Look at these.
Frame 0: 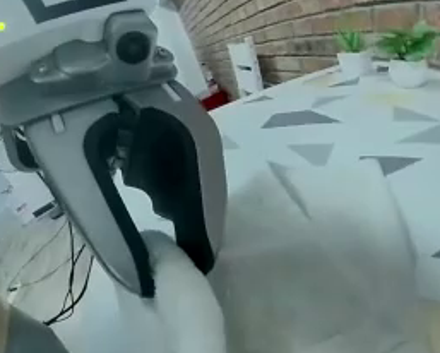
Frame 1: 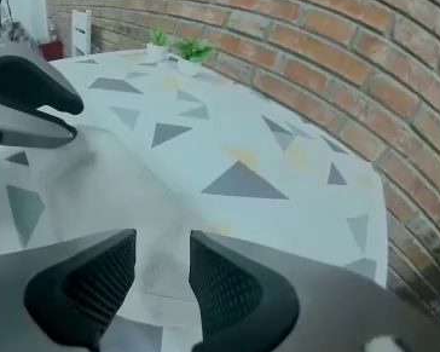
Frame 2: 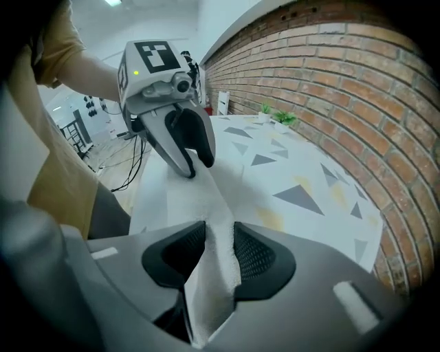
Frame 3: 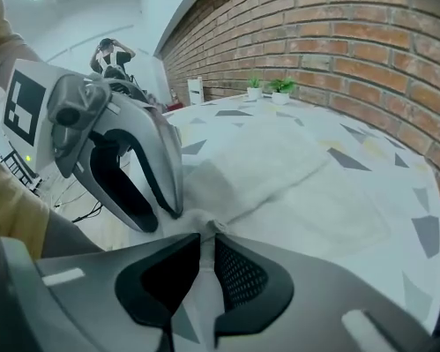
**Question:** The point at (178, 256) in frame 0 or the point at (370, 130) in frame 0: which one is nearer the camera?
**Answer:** the point at (178, 256) in frame 0

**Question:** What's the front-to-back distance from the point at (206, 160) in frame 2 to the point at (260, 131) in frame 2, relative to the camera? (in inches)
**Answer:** about 9 in

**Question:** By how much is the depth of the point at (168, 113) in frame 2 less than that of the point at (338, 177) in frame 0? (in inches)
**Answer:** 4 in

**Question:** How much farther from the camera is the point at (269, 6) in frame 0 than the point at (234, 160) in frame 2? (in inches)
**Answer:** 24 in

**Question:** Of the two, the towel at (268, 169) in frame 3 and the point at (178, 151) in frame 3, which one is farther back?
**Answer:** the towel at (268, 169) in frame 3

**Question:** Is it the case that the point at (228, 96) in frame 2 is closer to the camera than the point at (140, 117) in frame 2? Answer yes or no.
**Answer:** no

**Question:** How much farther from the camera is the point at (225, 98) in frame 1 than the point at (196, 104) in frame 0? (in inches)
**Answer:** 9 in

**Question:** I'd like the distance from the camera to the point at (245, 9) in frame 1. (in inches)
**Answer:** about 13 in

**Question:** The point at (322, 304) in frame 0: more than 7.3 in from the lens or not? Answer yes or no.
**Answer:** no

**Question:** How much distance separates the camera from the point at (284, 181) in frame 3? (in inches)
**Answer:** about 6 in

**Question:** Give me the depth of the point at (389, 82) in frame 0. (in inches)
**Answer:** about 16 in

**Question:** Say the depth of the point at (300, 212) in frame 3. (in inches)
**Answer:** about 5 in

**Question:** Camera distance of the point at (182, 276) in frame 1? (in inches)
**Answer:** about 5 in

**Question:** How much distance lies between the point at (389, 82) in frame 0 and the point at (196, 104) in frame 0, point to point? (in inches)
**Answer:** about 16 in

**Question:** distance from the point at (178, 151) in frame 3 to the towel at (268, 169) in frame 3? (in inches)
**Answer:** about 5 in

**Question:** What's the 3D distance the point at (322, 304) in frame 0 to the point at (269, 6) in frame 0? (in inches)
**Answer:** about 40 in

